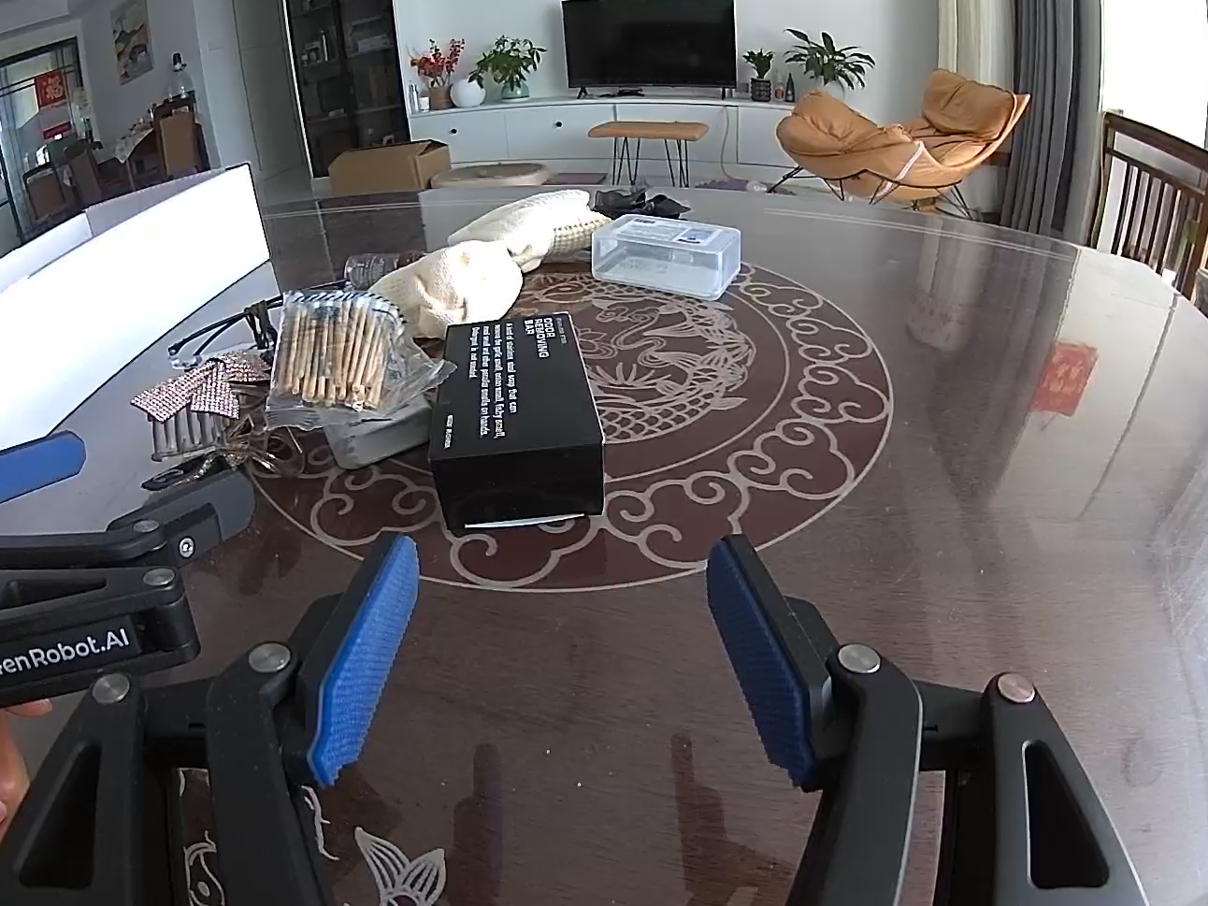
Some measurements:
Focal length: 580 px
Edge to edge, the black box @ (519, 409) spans 5.6 centimeters.
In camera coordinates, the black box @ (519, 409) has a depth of 19.0 centimeters.
